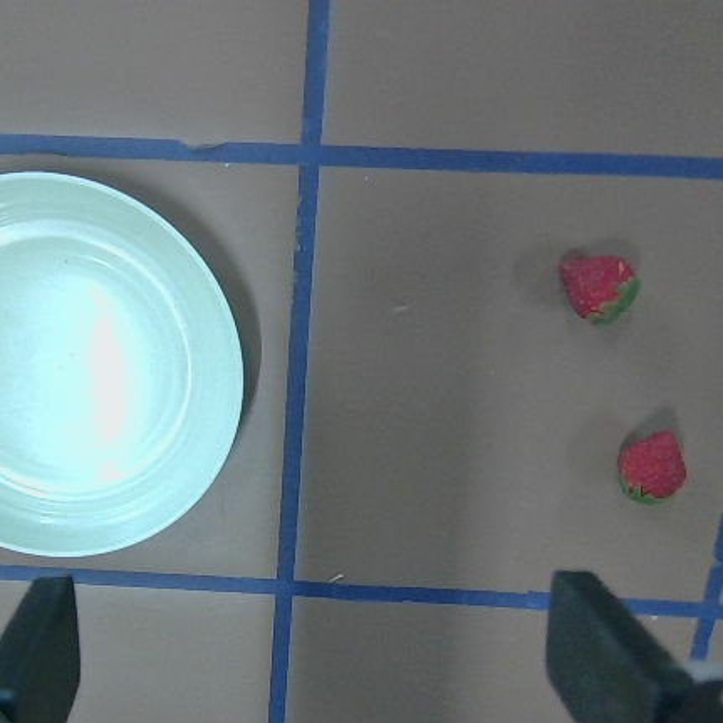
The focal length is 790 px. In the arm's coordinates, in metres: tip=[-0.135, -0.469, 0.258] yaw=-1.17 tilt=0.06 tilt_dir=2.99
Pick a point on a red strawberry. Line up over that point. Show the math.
Red strawberry: pixel (601, 284)
Spot straight below the gripper: (304, 347)
Gap right in the picture ≈ 0.136 m
Gap up in the picture ≈ 0.035 m
Picture right, in the arm's axes = (cos(yaw), sin(yaw)) = (cos(-1.17), sin(-1.17)) = (0.390, -0.921)
Picture up, in the arm's axes = (-sin(yaw), cos(yaw)) = (0.921, 0.390)
Move = gap right * picture right + gap up * picture up = 0.136 * (0.390, -0.921) + 0.035 * (0.921, 0.390) = (0.085, -0.112) m
Target = tip + move = (-0.135, -0.469) + (0.085, -0.112) = (-0.050, -0.581) m
Length of the move = sqrt(0.085^2 + (-0.112)^2) = 0.141 m
Lined up to begin with (within 0.02 m)? 0.141 >= 0.02, so no
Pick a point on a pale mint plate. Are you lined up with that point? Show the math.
Pale mint plate: pixel (49, 353)
Spot straight below the gripper: (304, 347)
Gap right in the picture ≈ -0.133 m
Gap up in the picture ≈ 0.000 m
Picture right, in the arm's axes = (cos(yaw), sin(yaw)) = (cos(-1.17), sin(-1.17)) = (0.390, -0.921)
Picture up, in the arm's axes = (-sin(yaw), cos(yaw)) = (0.921, 0.390)
Move = gap right * picture right + gap up * picture up = -0.133 * (0.390, -0.921) + 0.000 * (0.921, 0.390) = (-0.052, 0.122) m
Target = tip + move = (-0.135, -0.469) + (-0.052, 0.122) = (-0.187, -0.347) m
Length of the move = sqrt((-0.052)^2 + 0.122^2) = 0.133 m
Lined up (within 0.02 m)? 0.133 >= 0.02, so no
